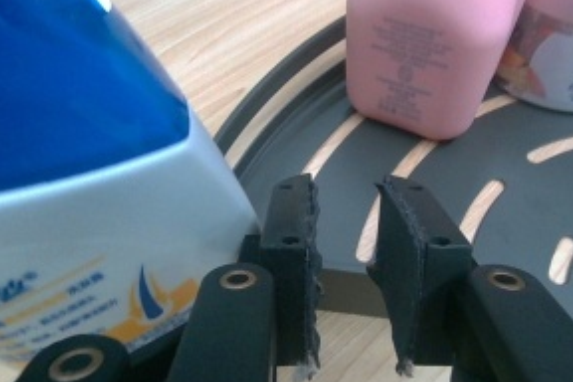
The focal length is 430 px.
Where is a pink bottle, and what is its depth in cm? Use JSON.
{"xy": [434, 8], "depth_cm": 16.3}
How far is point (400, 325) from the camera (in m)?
0.089
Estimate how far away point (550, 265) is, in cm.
18.4
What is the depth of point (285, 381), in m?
0.165
